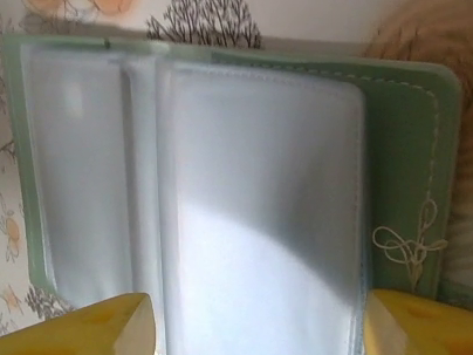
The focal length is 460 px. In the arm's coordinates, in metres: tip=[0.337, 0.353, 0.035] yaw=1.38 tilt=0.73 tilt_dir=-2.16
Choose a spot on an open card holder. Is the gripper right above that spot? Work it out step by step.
Open card holder: pixel (239, 209)
Where the gripper would land: (301, 283)
Gap right in the image ~ -0.017 m
Gap up in the image ~ 0.015 m
Image right, in the arm's axes = (cos(yaw), sin(yaw)) = (cos(1.38), sin(1.38)) = (0.190, 0.982)
Image up, in the arm's axes = (-sin(yaw), cos(yaw)) = (-0.982, 0.190)
Move = gap right * image right + gap up * image up = -0.017 * (0.190, 0.982) + 0.015 * (-0.982, 0.190) = (-0.018, -0.014) m
New position = tip + move = (0.337, 0.353) + (-0.018, -0.014) = (0.319, 0.339) m
Distance to move = sqrt((-0.018)**2 + (-0.014)**2) = 0.023 m
Lined up (within 0.02 m)? 0.023 >= 0.02, so no
